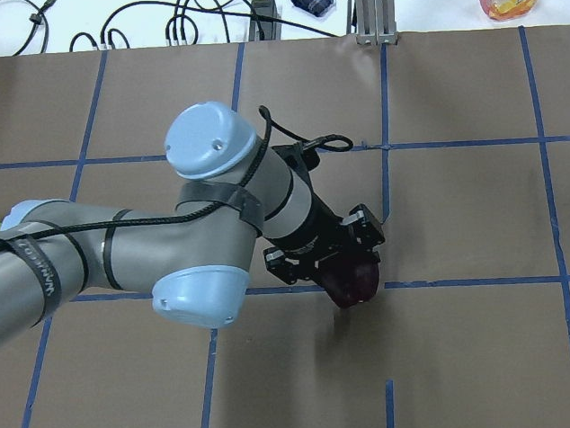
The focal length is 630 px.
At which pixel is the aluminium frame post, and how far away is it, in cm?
(376, 22), 102.6 cm
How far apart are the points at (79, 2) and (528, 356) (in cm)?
113.6
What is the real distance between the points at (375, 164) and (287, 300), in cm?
26.0
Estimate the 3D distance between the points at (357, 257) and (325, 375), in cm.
16.4
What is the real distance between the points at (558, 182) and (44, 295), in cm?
71.9
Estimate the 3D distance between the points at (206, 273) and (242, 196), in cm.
7.8
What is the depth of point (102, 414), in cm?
83.0
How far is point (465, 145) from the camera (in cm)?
98.0
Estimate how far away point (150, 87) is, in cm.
105.8
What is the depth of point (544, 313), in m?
0.856
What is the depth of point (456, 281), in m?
0.879
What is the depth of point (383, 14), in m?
1.007
